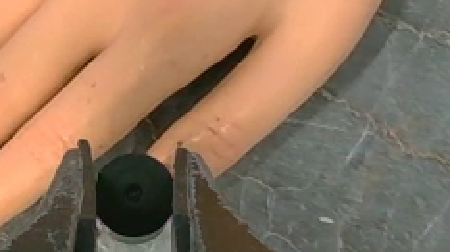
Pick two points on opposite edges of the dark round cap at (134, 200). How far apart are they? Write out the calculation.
Actual size ≈ 1.5 cm
Edges: (134, 154), (134, 241)
Size in pixels = 241 − 154 = 87 px
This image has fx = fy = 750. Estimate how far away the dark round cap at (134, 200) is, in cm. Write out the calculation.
Depth = focal length × actual size / size in pixels = 750 × 1.5 / 87 = 12.9 cm
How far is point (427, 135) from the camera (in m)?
0.183
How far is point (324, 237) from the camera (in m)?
0.183
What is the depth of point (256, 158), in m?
0.191
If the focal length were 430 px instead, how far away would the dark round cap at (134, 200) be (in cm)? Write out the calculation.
Depth = focal length × actual size / size in pixels = 430 × 1.5 / 87 = 7.4 cm
